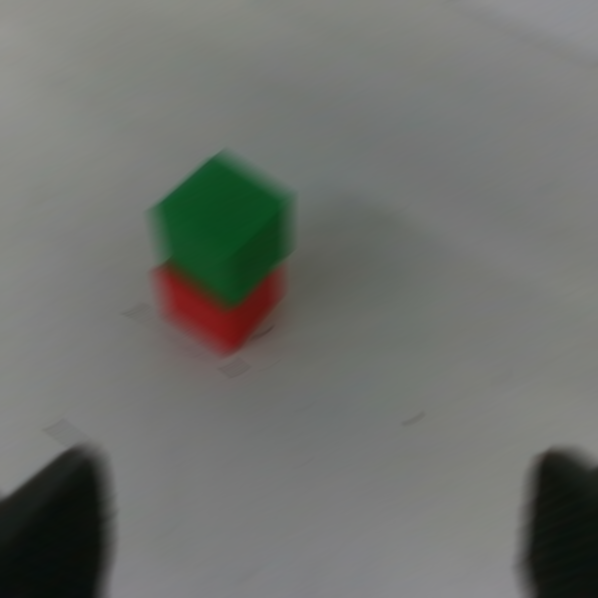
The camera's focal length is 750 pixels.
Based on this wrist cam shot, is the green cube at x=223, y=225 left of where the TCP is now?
Yes
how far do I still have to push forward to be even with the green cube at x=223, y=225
Looks like 25.9 cm.
